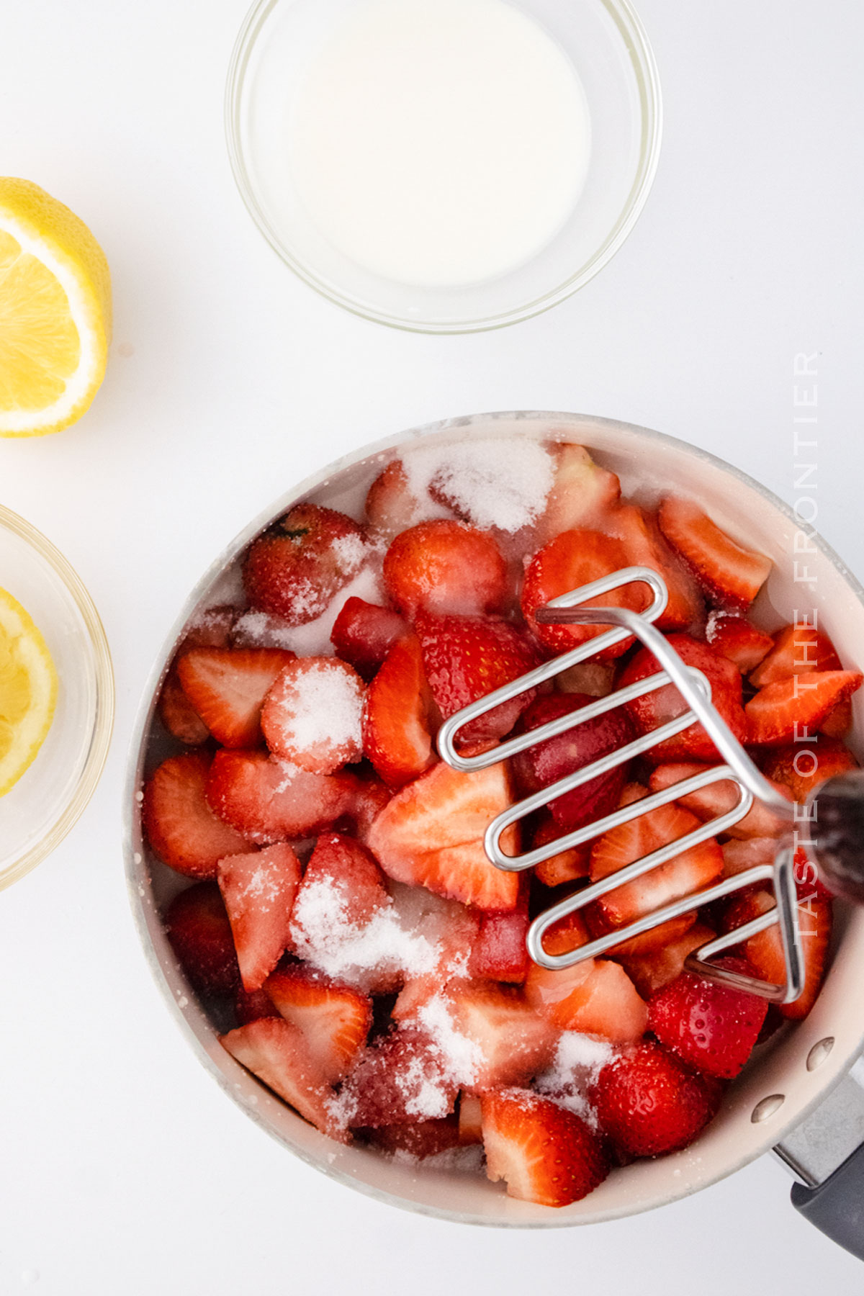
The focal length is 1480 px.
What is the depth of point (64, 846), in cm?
36.8
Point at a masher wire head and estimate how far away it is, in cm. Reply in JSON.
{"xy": [648, 803], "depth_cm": 31.4}
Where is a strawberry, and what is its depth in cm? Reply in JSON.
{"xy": [447, 836], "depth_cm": 33.3}
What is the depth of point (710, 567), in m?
0.342
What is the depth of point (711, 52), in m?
0.384
